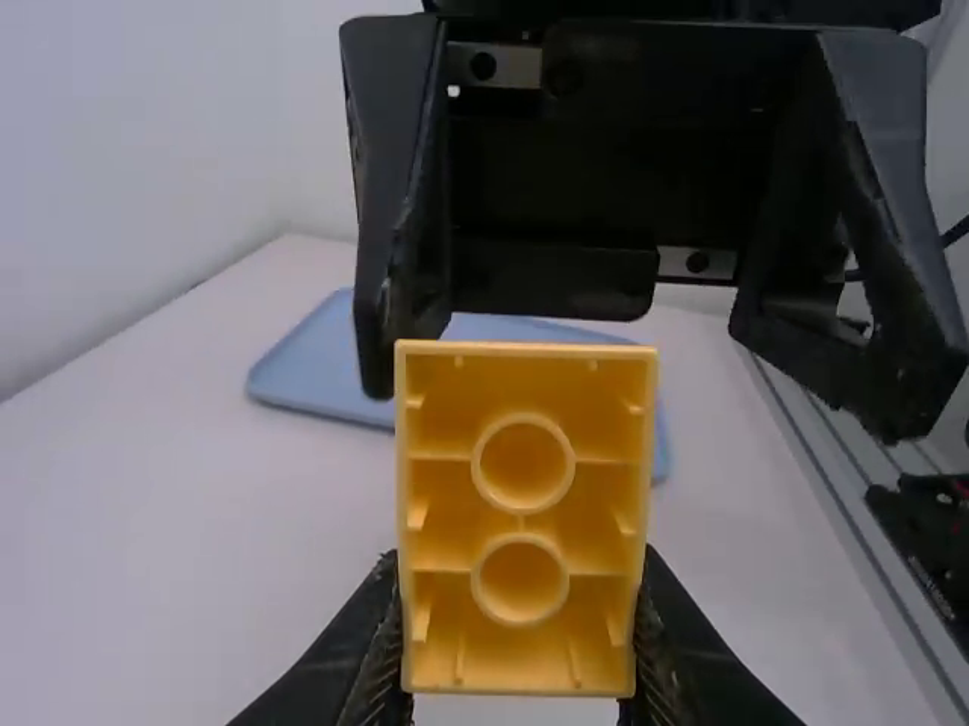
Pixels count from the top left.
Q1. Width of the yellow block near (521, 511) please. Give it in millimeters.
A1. 32 mm

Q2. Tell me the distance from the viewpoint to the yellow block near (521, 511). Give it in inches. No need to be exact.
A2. 3 in

